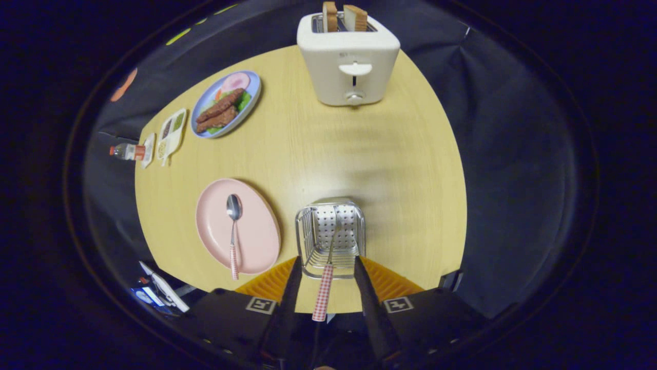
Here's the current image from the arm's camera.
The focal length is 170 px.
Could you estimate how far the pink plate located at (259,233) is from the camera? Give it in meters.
0.262 m
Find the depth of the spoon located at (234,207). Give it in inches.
10.1 in
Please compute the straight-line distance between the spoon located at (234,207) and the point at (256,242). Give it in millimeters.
83 mm
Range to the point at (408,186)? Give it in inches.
9.9 in
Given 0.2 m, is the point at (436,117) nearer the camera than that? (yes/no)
No
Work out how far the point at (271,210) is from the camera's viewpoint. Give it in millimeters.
249 mm
